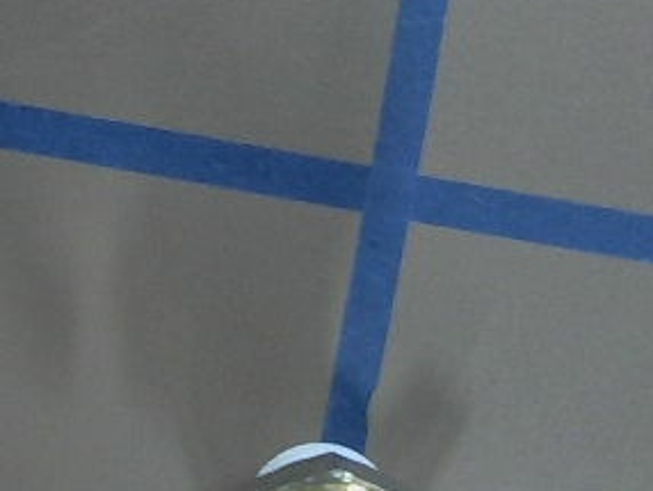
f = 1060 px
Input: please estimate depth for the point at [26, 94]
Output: It's about 11.7 in away.
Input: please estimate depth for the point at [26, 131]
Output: It's about 11.7 in away.
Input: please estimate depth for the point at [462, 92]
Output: It's about 12.6 in away.
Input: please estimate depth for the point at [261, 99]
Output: It's about 12.2 in away.
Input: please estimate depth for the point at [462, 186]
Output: It's about 12.7 in away.
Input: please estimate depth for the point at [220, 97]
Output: It's about 12.1 in away.
